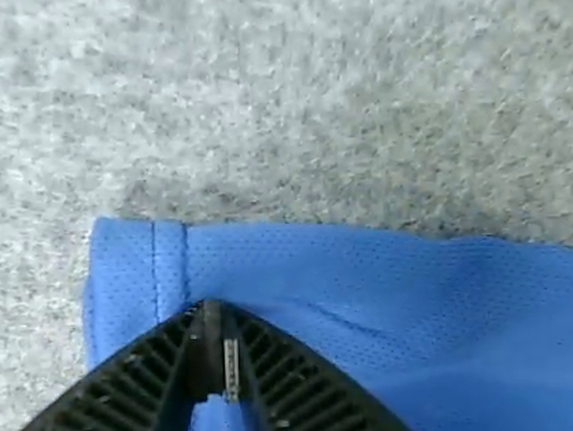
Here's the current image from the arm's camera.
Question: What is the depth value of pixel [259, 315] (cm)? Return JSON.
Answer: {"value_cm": 12.7}

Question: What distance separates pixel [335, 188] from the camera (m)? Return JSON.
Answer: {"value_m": 0.126}

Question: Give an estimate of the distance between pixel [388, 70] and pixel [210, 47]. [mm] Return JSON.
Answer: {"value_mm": 33}

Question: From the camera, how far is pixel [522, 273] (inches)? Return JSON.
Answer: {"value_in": 5.0}

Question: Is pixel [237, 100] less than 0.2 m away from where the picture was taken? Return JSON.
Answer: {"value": true}

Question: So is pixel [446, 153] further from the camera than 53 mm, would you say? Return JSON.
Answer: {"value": true}

